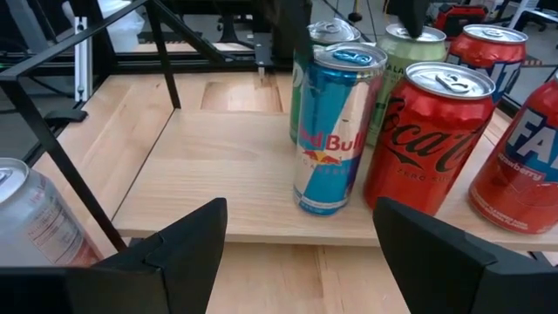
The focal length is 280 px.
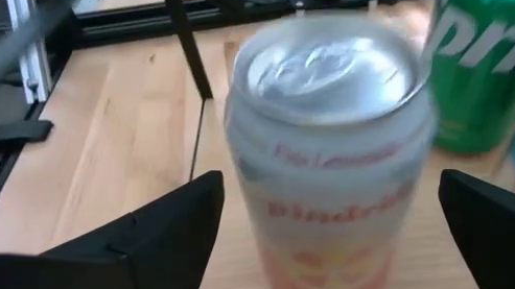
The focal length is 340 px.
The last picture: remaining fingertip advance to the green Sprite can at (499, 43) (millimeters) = 70
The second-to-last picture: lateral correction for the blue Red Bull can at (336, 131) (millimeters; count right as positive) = +29
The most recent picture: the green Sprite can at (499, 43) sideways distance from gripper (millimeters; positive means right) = +84
